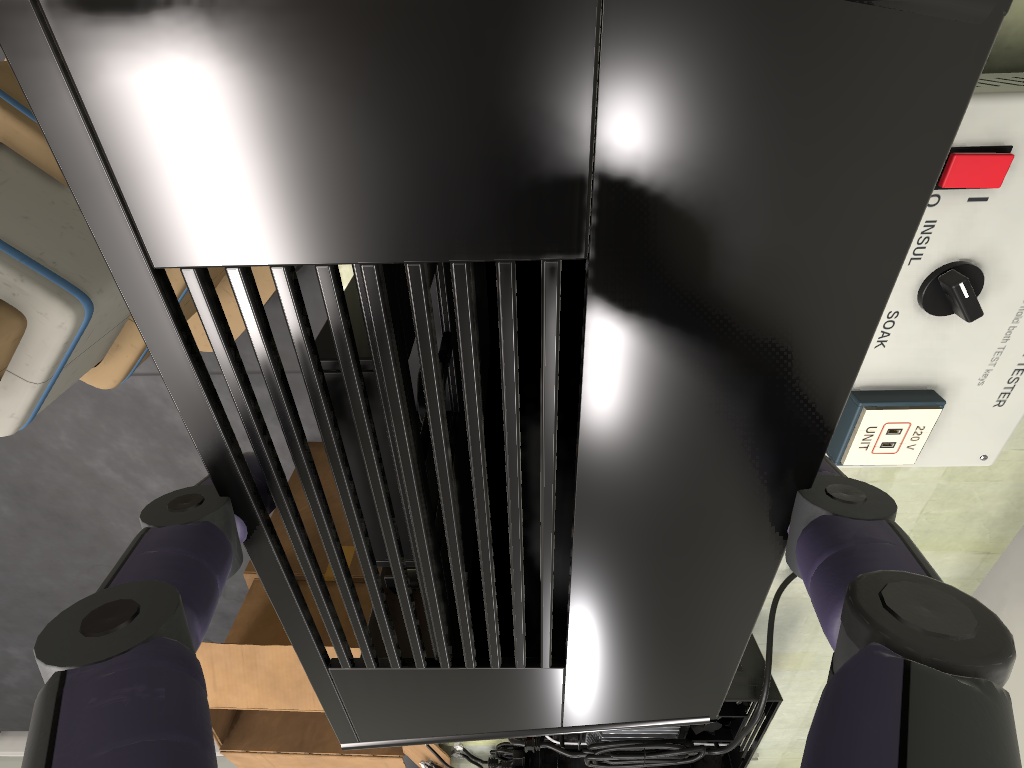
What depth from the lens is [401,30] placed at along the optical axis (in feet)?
0.216

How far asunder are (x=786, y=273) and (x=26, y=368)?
803 mm

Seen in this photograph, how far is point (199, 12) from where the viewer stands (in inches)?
2.56

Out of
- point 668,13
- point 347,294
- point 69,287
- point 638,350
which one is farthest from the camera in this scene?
point 69,287

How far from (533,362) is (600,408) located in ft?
0.818

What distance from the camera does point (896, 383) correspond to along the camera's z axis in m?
0.391

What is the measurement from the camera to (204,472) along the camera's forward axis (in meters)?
1.619

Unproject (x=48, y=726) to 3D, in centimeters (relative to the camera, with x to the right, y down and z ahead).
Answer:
(-5.4, 4.0, 6.4)

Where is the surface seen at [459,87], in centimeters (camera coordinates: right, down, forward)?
(-0.7, -3.8, 6.9)

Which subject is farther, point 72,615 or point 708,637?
point 708,637

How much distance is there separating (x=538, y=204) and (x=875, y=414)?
39.8cm

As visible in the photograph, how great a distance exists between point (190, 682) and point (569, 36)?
96mm

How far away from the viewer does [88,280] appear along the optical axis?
0.622 metres

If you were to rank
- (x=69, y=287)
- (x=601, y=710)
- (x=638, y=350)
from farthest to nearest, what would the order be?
(x=69, y=287)
(x=601, y=710)
(x=638, y=350)

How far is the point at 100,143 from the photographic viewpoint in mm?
74

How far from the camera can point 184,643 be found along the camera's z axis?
8.3cm

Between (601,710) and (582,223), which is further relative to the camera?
(601,710)

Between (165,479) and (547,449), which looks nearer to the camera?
(547,449)

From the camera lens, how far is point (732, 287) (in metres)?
0.085

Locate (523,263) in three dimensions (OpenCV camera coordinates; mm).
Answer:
(7, -75, 340)

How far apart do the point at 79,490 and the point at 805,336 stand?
2.113 m

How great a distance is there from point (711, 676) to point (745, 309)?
0.383ft

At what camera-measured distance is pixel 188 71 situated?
69mm
